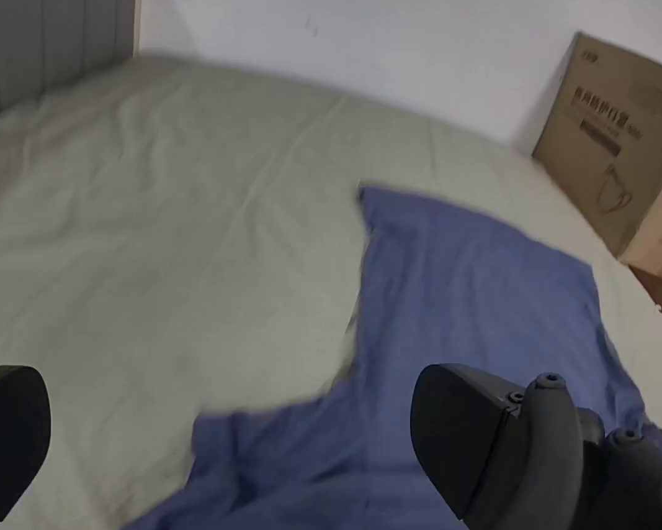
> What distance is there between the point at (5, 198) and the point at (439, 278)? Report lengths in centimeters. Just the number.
58.1
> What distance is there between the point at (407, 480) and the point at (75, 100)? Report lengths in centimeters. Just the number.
83.8
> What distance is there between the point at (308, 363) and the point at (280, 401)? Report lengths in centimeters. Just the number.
4.9
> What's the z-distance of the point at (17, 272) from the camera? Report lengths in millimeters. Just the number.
260
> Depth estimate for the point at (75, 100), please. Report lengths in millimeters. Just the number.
540
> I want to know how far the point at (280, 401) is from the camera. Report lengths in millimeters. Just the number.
290
